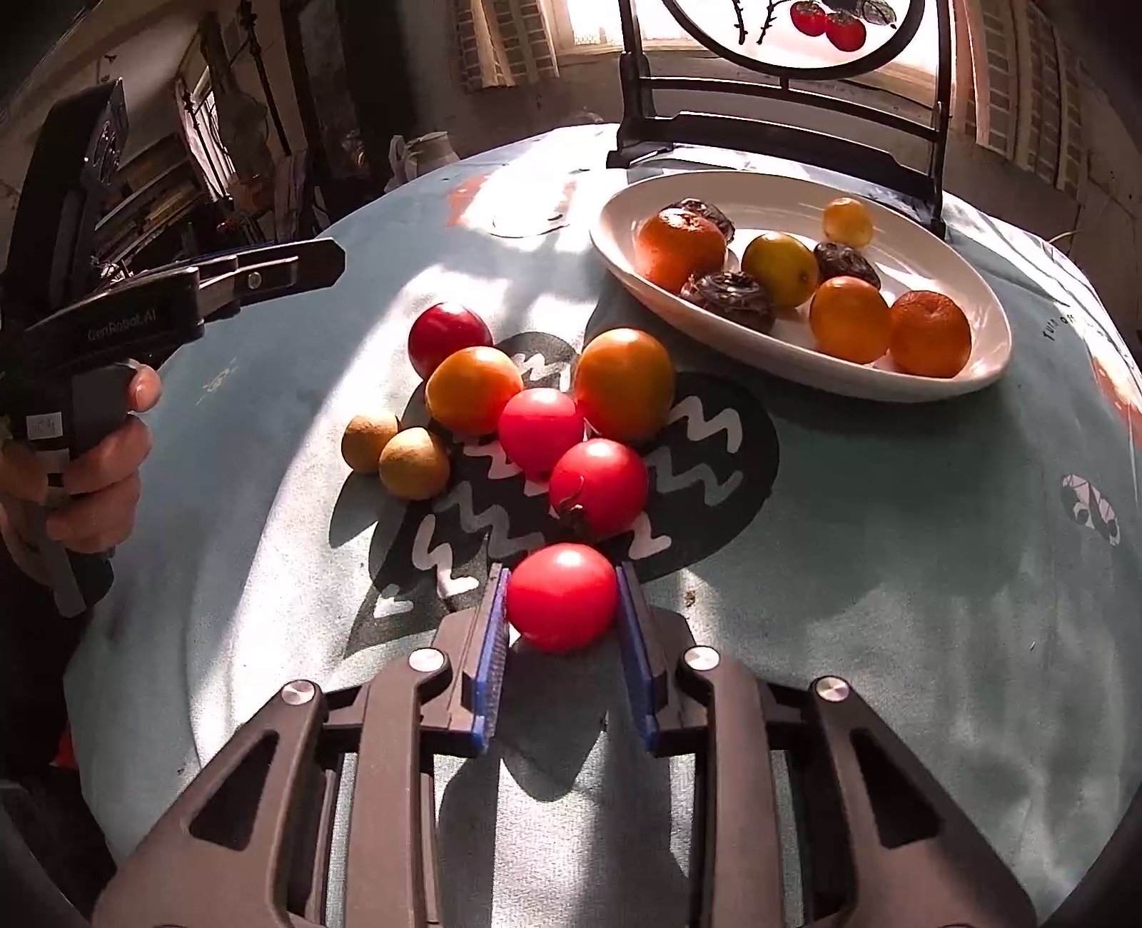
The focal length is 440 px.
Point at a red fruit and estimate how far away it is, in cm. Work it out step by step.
Location: (564, 587)
Endpoints: (562, 543), (562, 651)
Apparent size = 651 - 543 = 108 px
Physical size: about 2.9 cm
Distance from the camera = focal length * physical size / apparent size = 440 * 2.9 / 108 = 11.8 cm
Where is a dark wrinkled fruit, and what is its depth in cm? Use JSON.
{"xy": [839, 259], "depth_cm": 18.2}
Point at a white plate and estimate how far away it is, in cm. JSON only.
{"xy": [910, 259], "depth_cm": 21.2}
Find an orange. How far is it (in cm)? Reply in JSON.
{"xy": [850, 317], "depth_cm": 14.0}
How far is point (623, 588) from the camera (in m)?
0.107
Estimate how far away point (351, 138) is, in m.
1.156
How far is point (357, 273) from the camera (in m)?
0.301
